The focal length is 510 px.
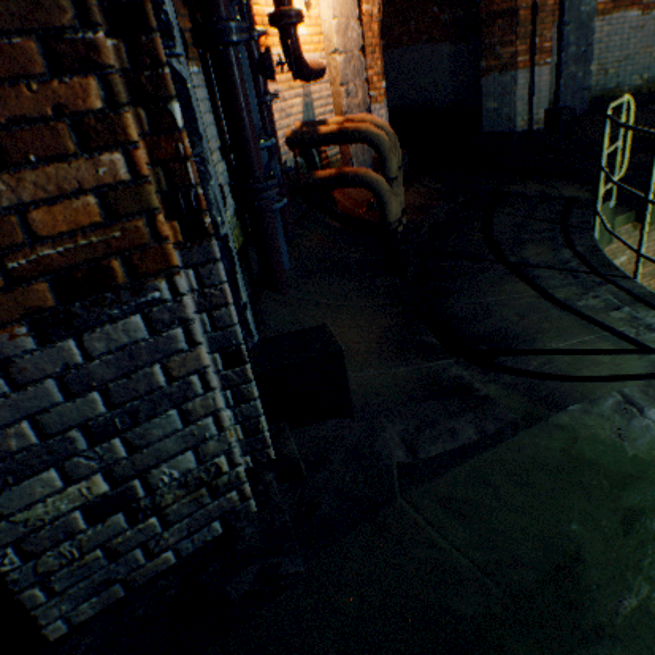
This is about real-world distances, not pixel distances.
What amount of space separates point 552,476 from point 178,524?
74.6 inches

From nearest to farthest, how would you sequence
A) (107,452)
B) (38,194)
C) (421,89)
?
(38,194) < (107,452) < (421,89)

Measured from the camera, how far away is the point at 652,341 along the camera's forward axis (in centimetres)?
348

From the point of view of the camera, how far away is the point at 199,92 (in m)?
4.03

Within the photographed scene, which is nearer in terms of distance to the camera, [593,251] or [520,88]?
[593,251]

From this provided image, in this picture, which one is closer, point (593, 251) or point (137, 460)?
point (137, 460)

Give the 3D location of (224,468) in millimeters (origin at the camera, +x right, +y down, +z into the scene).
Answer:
(-402, 566, 2012)

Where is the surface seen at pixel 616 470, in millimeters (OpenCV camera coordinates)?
(1551, 771, 2578)

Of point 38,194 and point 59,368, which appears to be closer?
point 38,194

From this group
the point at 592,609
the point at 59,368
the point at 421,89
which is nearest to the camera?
the point at 59,368

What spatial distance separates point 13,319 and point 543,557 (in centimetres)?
227

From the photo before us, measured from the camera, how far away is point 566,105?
10023mm

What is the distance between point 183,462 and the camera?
1895mm

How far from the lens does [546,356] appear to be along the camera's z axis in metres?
3.54

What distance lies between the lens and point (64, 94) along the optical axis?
4.58 feet

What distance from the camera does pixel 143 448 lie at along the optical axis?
179cm

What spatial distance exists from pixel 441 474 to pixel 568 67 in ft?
32.6

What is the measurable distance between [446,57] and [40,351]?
492 inches

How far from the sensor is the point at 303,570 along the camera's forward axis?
88.3 inches

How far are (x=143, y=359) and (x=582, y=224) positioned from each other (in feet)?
18.7

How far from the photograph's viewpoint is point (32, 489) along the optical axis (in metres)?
1.61

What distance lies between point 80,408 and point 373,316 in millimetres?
2896

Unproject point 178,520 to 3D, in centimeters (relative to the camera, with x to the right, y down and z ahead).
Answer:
(-57, 75, 195)
